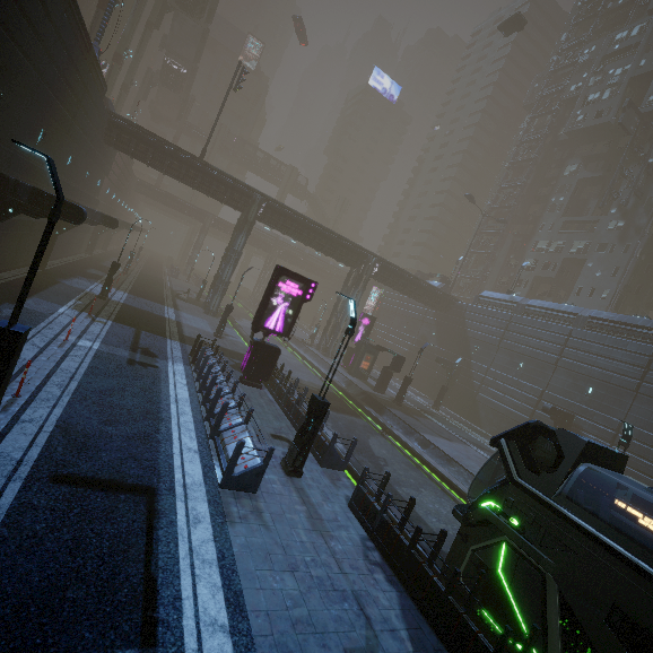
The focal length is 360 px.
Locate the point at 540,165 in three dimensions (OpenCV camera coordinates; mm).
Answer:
(33298, -25233, 57034)

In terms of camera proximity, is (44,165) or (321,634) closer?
(321,634)

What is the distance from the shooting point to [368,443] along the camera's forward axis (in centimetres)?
2091

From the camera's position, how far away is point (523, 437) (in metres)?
9.24

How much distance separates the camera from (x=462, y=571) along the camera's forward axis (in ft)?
30.6

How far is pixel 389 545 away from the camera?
9.16m

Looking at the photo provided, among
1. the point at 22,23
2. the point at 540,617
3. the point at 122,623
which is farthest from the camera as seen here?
the point at 22,23

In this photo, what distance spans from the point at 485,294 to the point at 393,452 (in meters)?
27.8

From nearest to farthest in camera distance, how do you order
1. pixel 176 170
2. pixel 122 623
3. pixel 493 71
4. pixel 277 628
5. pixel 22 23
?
1. pixel 122 623
2. pixel 277 628
3. pixel 22 23
4. pixel 176 170
5. pixel 493 71

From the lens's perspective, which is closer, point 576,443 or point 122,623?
point 122,623

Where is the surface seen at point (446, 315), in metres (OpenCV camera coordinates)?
(14.75, -1.41, 45.17)

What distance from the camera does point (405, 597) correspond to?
8.12 metres

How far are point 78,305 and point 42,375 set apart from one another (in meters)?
9.98

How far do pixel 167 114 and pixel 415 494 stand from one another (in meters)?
77.1

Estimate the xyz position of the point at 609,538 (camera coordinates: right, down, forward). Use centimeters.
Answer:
(517, 387, 693)

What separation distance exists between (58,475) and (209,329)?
20.7m

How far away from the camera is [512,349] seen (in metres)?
36.5

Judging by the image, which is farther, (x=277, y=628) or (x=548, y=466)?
(x=548, y=466)

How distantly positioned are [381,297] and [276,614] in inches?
2109

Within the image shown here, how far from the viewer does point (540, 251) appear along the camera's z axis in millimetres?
53864

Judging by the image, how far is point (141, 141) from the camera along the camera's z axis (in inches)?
1091

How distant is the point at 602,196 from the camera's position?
5111 centimetres

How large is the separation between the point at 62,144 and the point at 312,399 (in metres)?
21.5
